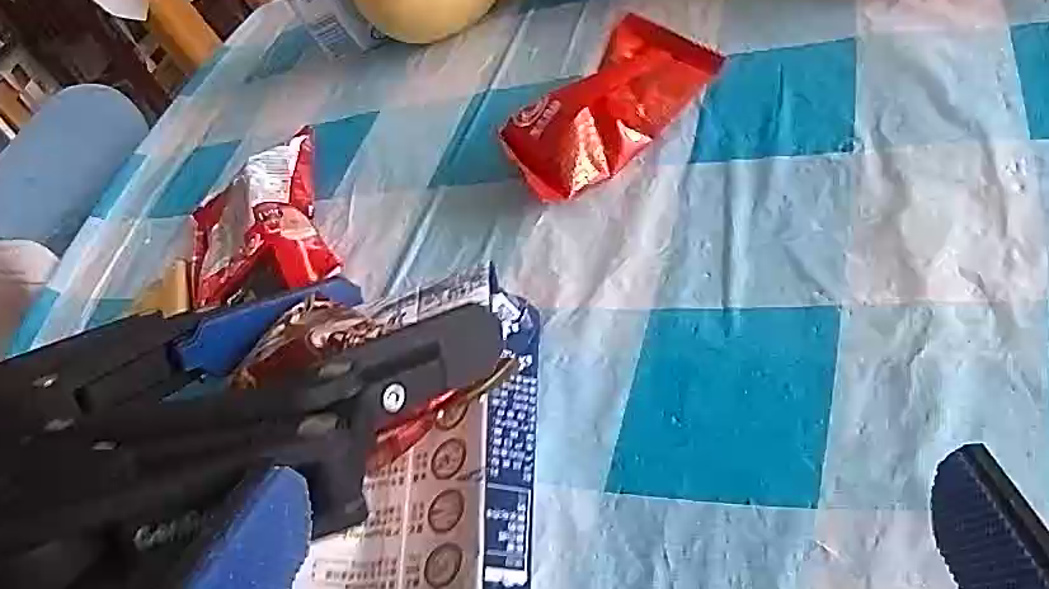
Query: If a line-scan sensor read this frame column by column starting from the right edge, which would it capture first, the red wrapper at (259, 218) or the small red sachet at (591, 126)?
Result: the small red sachet
Query: If every pixel's y is replaced by the image height minus y, which side of the small red sachet at (591, 126) does the red wrapper land on, right or left?
Result: left
